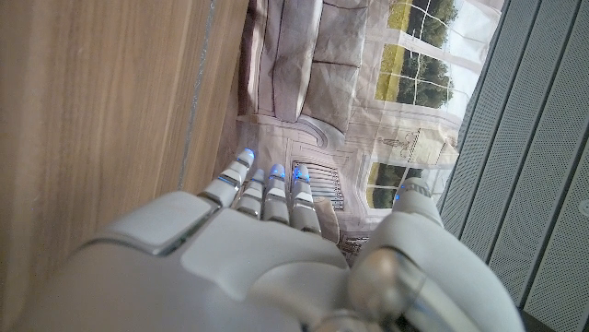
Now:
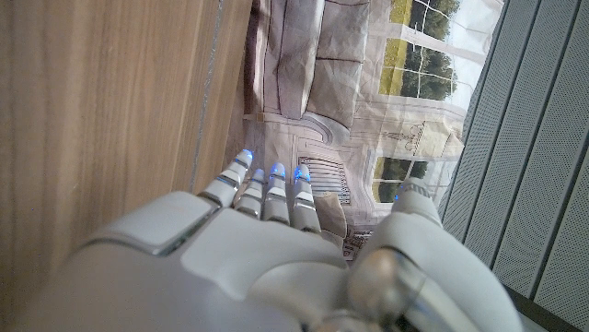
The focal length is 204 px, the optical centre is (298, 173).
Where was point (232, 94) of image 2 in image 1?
[225, 95]
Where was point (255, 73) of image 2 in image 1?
[250, 73]
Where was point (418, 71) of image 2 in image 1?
[414, 78]
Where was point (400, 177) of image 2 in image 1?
[395, 183]
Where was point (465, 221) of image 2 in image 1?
[459, 224]
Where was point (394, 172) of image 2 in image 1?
[388, 179]
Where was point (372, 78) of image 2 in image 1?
[368, 84]
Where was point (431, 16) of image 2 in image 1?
[429, 23]
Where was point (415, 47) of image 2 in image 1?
[412, 54]
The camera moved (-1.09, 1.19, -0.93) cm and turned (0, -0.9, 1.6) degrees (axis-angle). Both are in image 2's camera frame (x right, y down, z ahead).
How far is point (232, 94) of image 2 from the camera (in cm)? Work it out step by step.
Match in image 1: (225, 95)
Lens distortion: small, but non-square pixels can throw off triangulation
Depth by eye ~ 58.7 cm
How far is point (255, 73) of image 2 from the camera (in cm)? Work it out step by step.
Match in image 1: (250, 73)
Lens distortion: small, but non-square pixels can throw off triangulation
Depth by eye ~ 61.6 cm
